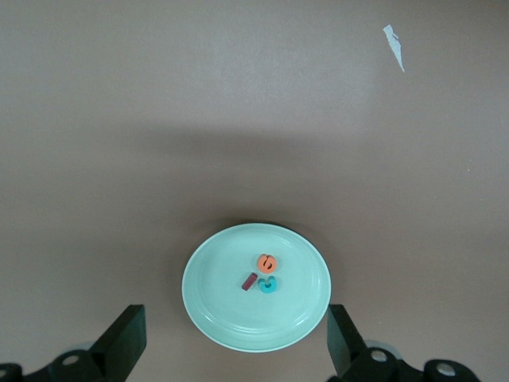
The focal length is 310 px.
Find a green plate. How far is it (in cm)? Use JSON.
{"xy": [255, 321], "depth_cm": 44.2}
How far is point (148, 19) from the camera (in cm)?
33.8
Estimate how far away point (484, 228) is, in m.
0.417
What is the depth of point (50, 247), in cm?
41.3
